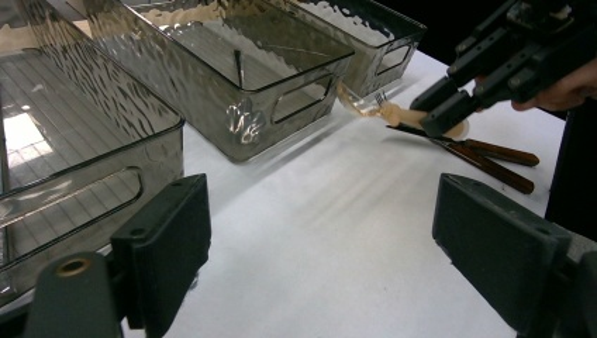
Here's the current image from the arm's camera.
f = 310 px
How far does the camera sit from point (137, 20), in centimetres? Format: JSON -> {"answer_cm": 26.8}
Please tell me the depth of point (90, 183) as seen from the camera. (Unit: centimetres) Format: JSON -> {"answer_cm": 15.5}
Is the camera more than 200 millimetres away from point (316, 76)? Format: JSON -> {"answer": true}
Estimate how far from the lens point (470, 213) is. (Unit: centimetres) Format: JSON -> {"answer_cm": 7.9}
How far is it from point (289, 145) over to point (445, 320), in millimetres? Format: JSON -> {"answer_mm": 195}
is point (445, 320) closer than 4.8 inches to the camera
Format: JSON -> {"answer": false}
